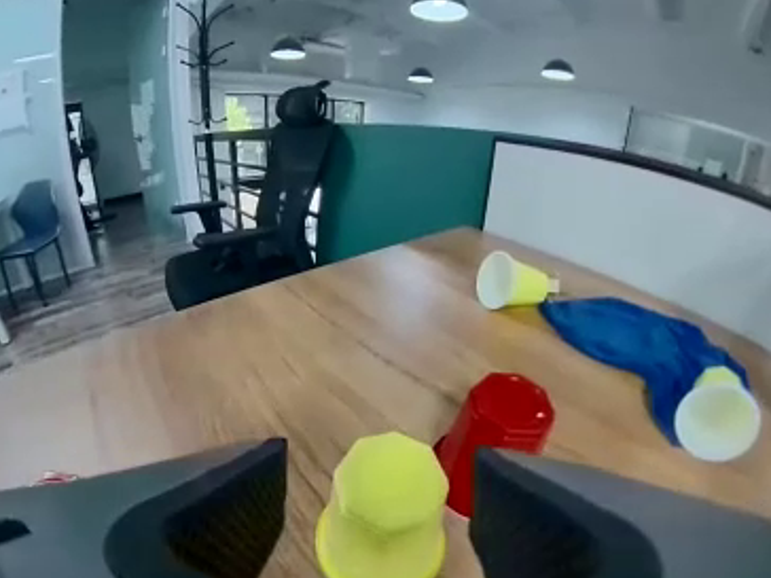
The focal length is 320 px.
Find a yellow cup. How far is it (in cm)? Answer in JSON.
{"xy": [507, 284], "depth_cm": 37.3}
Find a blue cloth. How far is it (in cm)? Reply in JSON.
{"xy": [666, 352], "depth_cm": 29.3}
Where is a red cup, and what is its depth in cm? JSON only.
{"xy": [507, 411], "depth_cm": 15.7}
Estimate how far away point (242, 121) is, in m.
4.621
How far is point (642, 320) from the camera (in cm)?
35.6
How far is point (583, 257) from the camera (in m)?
0.555
